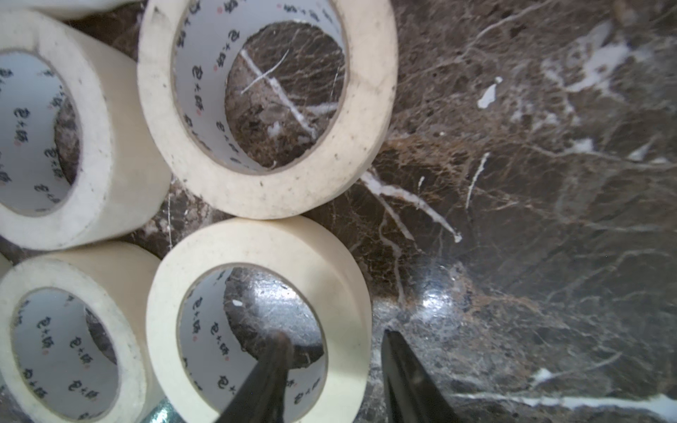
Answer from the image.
the art tape at [57, 65] lateral offset from the gripper axis ... 139 mm to the left.
Wrist camera up/down from the tool axis toward the art tape at [57, 65] ... Up.
